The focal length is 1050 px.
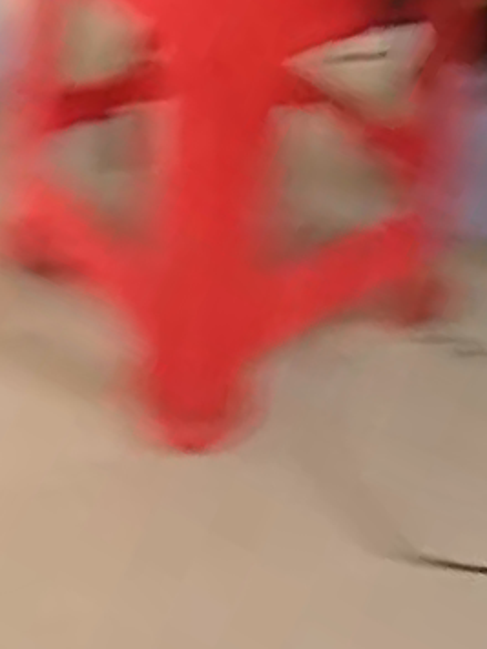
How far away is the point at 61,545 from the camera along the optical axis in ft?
3.250

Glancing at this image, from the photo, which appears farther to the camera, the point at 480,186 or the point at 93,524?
the point at 480,186

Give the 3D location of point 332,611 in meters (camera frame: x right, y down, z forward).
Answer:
(0.084, 0.271, 1.021)

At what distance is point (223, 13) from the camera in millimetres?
822

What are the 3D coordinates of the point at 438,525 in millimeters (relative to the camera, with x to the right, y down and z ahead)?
(186, 192, 1026)

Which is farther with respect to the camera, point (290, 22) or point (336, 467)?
point (336, 467)

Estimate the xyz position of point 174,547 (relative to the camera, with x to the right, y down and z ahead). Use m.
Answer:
(-0.066, 0.212, 1.022)

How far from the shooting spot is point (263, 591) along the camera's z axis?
1023 millimetres

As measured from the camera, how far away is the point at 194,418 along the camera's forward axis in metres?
1.035

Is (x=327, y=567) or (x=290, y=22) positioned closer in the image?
(x=290, y=22)

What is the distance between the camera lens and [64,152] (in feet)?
4.089

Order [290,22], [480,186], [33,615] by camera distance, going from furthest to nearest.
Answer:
1. [480,186]
2. [33,615]
3. [290,22]

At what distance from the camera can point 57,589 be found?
3.234ft

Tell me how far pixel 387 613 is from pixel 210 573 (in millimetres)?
171

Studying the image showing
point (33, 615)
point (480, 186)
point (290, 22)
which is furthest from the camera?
point (480, 186)

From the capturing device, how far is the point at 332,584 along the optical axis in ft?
3.362

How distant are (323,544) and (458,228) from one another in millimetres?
378

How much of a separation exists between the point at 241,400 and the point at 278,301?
10.4 centimetres

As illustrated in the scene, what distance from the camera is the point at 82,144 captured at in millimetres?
1248

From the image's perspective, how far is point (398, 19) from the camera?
0.891m

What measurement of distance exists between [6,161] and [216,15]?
0.464m

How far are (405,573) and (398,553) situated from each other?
0.019 m

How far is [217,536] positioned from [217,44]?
1.552 feet
